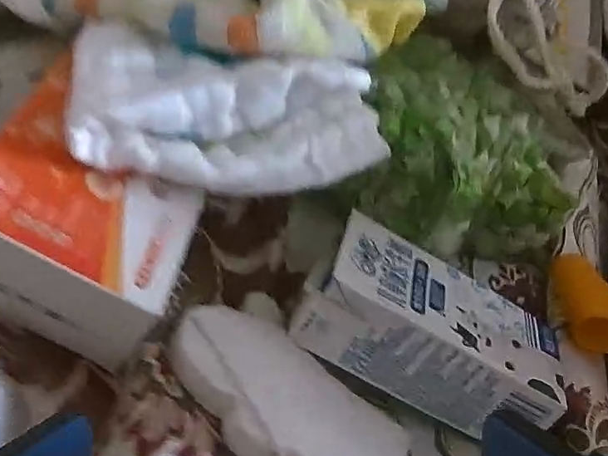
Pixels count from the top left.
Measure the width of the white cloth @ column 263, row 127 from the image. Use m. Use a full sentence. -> The physical width of the white cloth @ column 263, row 127 comes out to 0.047 metres.
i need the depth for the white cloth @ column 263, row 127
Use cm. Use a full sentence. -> The depth of the white cloth @ column 263, row 127 is 21.5 centimetres.
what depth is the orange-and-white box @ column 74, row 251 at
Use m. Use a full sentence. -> The estimated depth of the orange-and-white box @ column 74, row 251 from the camera is 0.181 metres.
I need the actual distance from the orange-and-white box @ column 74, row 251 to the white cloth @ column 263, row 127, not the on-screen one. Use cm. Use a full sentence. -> The distance from the orange-and-white box @ column 74, row 251 to the white cloth @ column 263, row 127 is 7.9 centimetres.
